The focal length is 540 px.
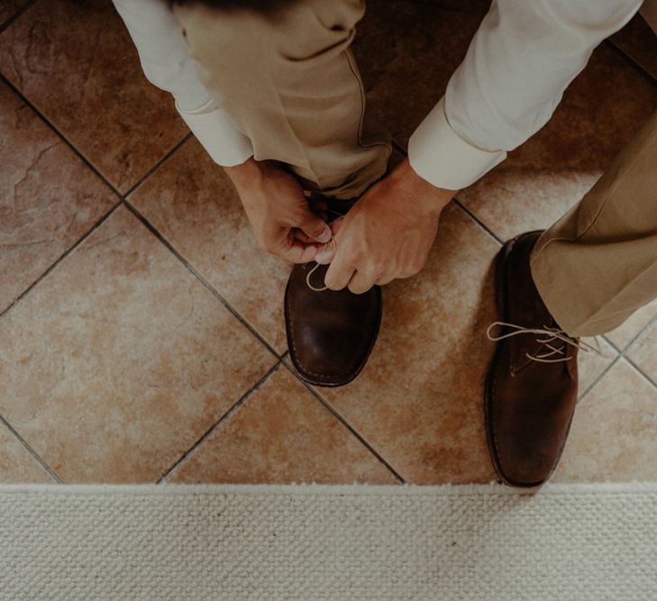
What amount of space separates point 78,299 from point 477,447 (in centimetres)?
62

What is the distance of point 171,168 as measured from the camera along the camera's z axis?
829 millimetres

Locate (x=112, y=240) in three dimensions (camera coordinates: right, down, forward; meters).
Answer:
(-0.32, -0.09, 0.82)

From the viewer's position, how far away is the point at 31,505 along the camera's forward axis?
764mm

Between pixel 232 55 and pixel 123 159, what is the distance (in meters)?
0.47

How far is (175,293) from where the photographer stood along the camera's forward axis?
2.64 ft

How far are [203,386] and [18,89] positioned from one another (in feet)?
1.81

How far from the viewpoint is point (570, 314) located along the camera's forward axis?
630mm

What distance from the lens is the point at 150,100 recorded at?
844 millimetres

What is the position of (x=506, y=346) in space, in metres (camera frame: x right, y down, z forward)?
(0.25, 0.06, 0.76)

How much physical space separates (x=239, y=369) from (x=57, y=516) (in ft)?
1.06

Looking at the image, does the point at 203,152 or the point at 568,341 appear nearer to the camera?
the point at 568,341

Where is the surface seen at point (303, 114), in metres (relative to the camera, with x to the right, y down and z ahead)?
(-0.02, -0.17, 0.49)

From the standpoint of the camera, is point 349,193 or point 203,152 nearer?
point 349,193

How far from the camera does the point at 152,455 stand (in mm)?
777

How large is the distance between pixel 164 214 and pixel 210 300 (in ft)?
0.49

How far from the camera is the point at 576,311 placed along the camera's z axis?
62 centimetres

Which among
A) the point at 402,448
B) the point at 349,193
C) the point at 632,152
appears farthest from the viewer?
the point at 402,448

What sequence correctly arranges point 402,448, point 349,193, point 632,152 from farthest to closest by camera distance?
point 402,448, point 349,193, point 632,152

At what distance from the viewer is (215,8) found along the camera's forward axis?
40 centimetres

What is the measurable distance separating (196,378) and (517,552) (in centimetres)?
51

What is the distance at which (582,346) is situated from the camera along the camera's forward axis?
0.77 meters
